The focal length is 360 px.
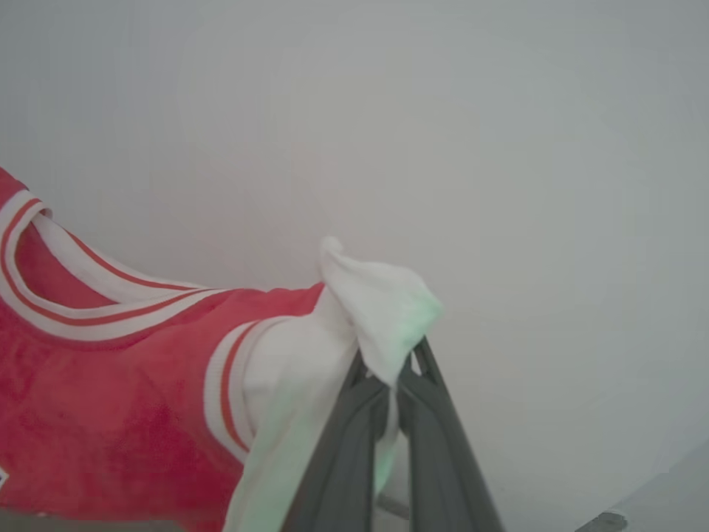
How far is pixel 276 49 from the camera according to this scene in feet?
1.083

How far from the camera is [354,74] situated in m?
0.327

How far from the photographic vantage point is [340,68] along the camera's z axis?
32.8cm

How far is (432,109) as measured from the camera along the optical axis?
32.5cm

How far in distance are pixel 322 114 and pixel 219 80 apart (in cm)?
9.8

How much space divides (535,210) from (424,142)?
0.120 metres

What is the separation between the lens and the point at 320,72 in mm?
330

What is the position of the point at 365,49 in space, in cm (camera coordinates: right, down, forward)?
(1.0, -19.4, 32.5)

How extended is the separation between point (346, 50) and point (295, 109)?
7.0 cm

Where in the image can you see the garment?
(60, 384)

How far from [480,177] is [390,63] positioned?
0.429 feet

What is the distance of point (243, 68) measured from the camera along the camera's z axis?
0.334m

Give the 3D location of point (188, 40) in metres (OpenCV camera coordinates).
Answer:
(-0.148, -0.202, 0.331)

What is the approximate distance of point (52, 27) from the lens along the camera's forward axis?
33.5cm

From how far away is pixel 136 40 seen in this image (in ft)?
1.101
